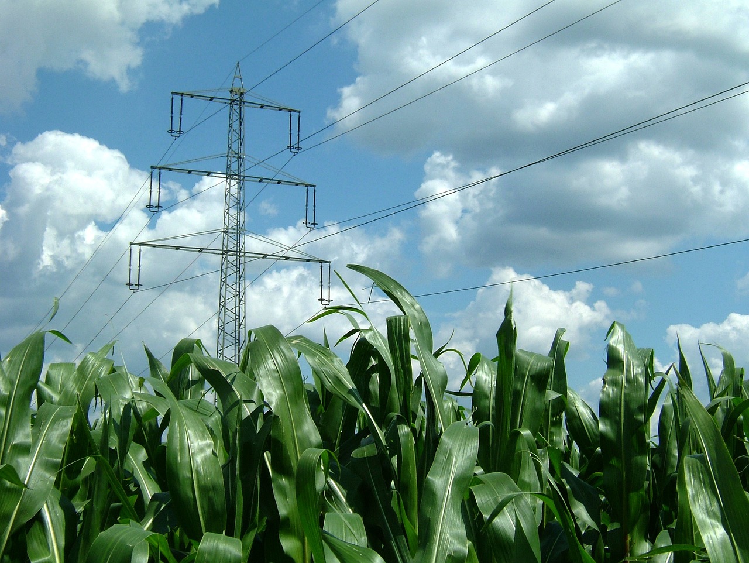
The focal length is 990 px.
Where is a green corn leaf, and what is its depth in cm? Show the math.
Position in the image: (503, 386)
Opposite edges: (499, 469), (511, 290)
Span in the image = sqrt((511 - 499)^2 + (469 - 290)^2) = 179 px
Real span ≈ 48.3 cm
Distance from the camera = focal length * real span / span in the image = 990 * 48.3 / 179 = 267.1 cm
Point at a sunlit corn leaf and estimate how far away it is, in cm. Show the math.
Position in the image: (419, 333)
Opposite edges: (380, 272), (445, 426)
Span in the image = sqrt((445 - 380)^2 + (426 - 272)^2) = 167 px
Real span ≈ 44.8 cm
Distance from the camera = focal length * real span / span in the image = 990 * 44.8 / 167 = 265.6 cm
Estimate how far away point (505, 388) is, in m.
2.664
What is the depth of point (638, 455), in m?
2.679
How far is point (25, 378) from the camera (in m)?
2.842
